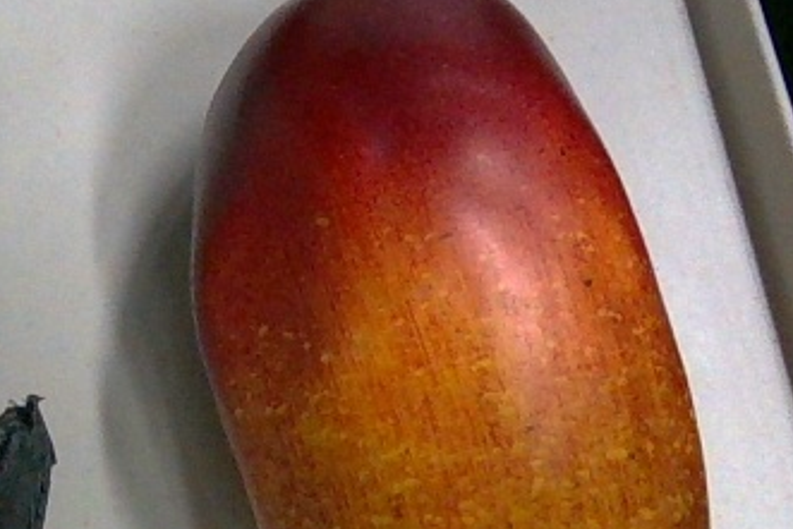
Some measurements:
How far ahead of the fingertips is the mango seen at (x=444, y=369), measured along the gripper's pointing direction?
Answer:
0.7 centimetres ahead.
